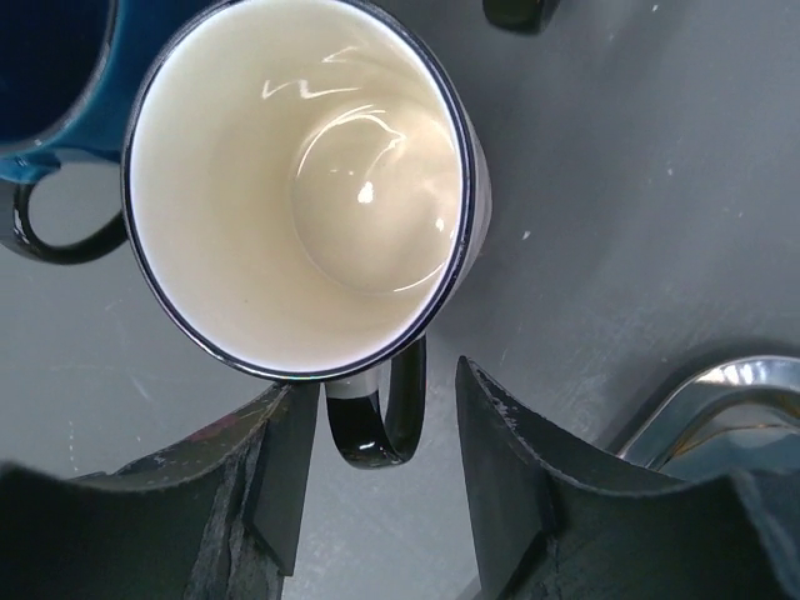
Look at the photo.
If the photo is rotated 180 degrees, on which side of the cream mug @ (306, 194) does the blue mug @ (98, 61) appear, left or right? right
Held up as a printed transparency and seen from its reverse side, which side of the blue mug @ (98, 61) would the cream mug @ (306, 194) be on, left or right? left
